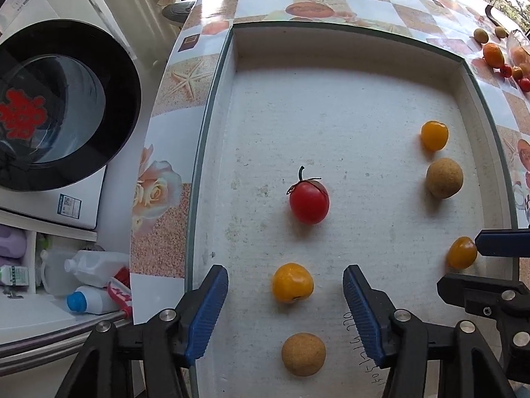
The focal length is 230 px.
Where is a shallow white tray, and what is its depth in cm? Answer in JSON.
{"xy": [340, 102], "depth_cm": 15.5}
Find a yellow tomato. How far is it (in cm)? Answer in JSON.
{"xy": [292, 280], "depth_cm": 11.4}
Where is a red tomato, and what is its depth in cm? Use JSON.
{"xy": [309, 198], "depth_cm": 12.1}
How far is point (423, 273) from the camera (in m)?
0.13
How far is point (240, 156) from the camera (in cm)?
14.9
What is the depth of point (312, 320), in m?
0.12
